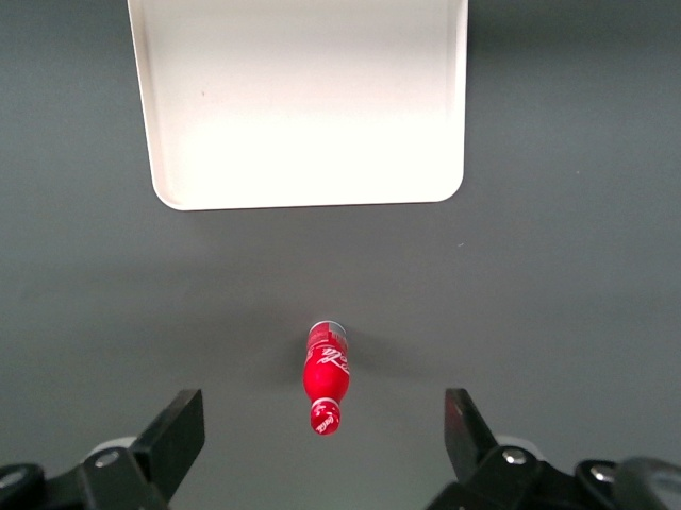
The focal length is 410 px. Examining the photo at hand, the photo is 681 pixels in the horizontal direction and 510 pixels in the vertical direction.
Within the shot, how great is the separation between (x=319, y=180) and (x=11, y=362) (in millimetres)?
483

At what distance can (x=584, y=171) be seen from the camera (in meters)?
0.51

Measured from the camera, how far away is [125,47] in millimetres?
459

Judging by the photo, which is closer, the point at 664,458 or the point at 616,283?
the point at 616,283

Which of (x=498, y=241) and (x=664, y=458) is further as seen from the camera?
(x=664, y=458)

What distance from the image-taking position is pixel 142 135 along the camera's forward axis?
1.585 ft

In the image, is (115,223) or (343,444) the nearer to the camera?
(115,223)

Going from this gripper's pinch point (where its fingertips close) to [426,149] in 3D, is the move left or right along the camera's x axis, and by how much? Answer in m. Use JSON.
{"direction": "right", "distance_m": 0.108}

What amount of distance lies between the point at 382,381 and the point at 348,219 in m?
0.24

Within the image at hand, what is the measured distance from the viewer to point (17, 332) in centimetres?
53.6

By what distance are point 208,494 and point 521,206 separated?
24.04 inches

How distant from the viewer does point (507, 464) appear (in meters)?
0.09

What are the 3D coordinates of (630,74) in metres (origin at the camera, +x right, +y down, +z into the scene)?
(0.341, -0.217, 0.485)

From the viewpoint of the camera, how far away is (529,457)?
93 mm

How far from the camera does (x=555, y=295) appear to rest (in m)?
0.55

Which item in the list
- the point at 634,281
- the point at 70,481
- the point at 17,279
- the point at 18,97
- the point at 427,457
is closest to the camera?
the point at 70,481

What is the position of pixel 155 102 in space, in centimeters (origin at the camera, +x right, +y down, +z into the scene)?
(-22.1, -17.9, 47.4)

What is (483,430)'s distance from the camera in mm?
108

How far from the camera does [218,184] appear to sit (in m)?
0.50

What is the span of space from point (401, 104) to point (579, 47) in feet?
0.71

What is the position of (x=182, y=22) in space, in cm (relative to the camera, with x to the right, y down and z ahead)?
(-18.2, -26.1, 45.4)

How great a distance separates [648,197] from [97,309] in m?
0.73

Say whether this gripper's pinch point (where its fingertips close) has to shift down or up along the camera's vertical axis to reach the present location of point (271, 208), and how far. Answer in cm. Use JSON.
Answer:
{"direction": "up", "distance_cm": 11.2}

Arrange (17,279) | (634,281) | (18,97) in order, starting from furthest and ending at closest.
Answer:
(634,281) > (17,279) > (18,97)

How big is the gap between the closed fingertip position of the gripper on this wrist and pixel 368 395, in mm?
452

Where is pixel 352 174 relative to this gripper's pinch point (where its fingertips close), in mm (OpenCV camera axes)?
(19, -152, 347)

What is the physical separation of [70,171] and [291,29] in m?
0.31
